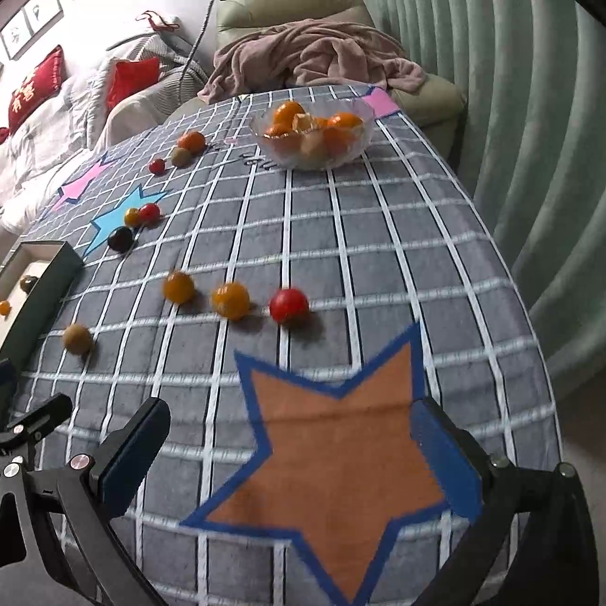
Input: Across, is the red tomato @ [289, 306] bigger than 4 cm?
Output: No
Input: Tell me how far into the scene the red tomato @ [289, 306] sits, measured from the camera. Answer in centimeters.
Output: 15.4
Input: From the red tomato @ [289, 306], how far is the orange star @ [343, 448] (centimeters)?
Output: 7.8
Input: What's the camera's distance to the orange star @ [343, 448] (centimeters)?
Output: 12.6
